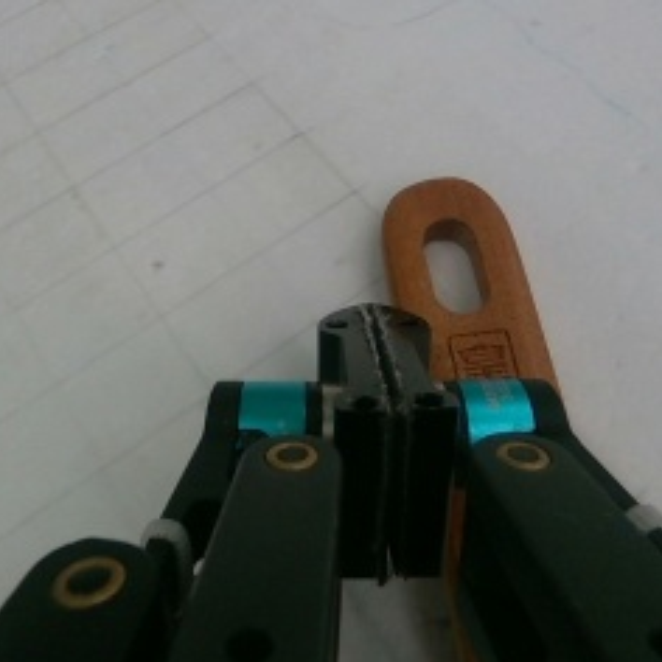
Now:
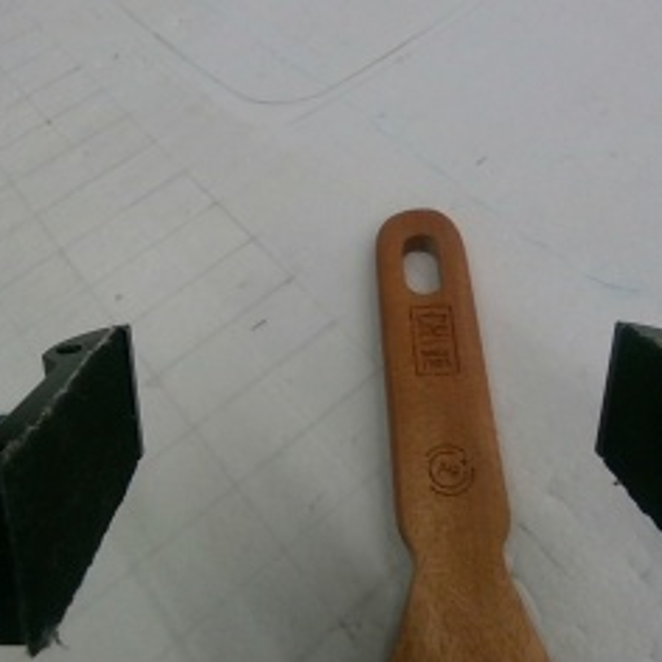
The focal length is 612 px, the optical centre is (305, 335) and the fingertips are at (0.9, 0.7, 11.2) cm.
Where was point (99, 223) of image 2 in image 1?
[130, 151]
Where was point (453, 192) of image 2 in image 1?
[644, 143]
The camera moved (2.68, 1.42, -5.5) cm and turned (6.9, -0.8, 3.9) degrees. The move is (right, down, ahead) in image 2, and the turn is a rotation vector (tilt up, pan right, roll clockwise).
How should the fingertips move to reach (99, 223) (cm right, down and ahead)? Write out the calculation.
Match in image 1: (130, 151)
Lens distortion: small
With the camera's turn undone = (130, 151) rotated by (-6.9, 0.8, -3.9) degrees = (135, 241)
Parallax in x = 135 - 99 = 36 px
Pixels from centre = 135 - 305 = -170 px
Depth = (focal length × move right - pixels from centre × move ahead) / parallax = (612 × 2.68 - (-170) × (-5.5)) / 36 = (1640.16 - 935) / 36 = 705.16 / 36 = 19.6 cm
Right of the camera = (x - centre x) × depth / focal length = (99 - 305) × 19.6 / 612 = -6.6 cm
Down from the camera = (y - centre y) × depth / focal length = (223 - 335) × 19.6 / 612 = -3.6 cm
From the fingertips = (right, down, depth) - fingertips = (-6.6, -3.6, 19.6) - (0.9, 0.7, 11.2) = (-7.5, -4.3, 8.4) cm
Between the fingers? no
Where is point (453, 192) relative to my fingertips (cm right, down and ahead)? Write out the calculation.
Match in image 1: (644, 143)
Lens distortion: small
With the camera's turn undone = (644, 143) rotated by (-6.9, 0.8, -3.9) degrees = (633, 198)
Parallax in x = 633 - 453 = 180 px
Pixels from centre = 633 - 305 = 328 px
Depth = (focal length × move right - pixels from centre × move ahead) / parallax = (612 × 2.68 - 328 × (-5.5)) / 180 = (1640.16 - (-1804)) / 180 = 3444.16 / 180 = 19.1 cm
Right of the camera = (x - centre x) × depth / focal length = (453 - 305) × 19.1 / 612 = 4.6 cm
Down from the camera = (y - centre y) × depth / focal length = (192 - 335) × 19.1 / 612 = -4.5 cm
From the fingertips = (right, down, depth) - fingertips = (4.6, -4.5, 19.1) - (0.9, 0.7, 11.2) = (3.7, -5.2, 7.9) cm
Between the fingers? no
